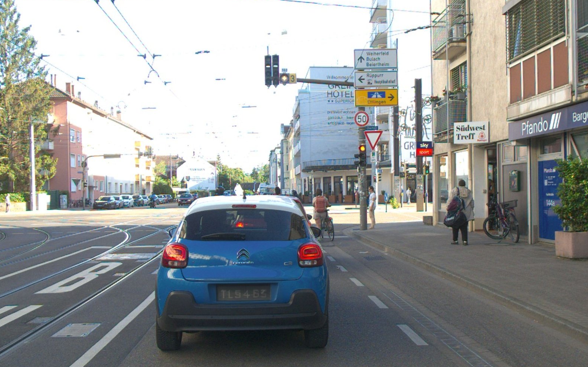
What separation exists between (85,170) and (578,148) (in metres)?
57.3

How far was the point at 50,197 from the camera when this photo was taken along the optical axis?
61.8 metres

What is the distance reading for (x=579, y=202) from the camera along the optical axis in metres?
11.2

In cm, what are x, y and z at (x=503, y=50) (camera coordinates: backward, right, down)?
(-1658, 579, -351)

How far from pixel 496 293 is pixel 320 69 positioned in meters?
67.3

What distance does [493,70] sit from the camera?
17199 mm

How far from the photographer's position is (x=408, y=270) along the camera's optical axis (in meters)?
11.7

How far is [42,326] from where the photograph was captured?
708 centimetres

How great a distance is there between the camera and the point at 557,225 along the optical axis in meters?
13.8

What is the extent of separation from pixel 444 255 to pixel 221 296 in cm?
865

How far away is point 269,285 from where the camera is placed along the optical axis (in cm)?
550

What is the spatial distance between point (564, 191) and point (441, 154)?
35.8 feet

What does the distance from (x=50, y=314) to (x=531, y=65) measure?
36.3 ft

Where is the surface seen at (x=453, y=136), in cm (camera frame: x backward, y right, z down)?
(-1911, 510, -142)

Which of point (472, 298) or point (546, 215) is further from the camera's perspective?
point (546, 215)

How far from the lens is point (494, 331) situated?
6551 mm

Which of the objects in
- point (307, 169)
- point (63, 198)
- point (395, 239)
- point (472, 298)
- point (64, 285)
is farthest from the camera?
point (307, 169)

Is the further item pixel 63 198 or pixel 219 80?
pixel 63 198

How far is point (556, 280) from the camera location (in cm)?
903

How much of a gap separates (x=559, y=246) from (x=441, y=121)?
913cm

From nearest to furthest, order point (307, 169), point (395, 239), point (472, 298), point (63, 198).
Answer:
point (472, 298), point (395, 239), point (63, 198), point (307, 169)

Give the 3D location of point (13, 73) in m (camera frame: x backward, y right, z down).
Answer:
(-57.13, -26.26, -9.83)

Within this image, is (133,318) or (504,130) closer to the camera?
(133,318)
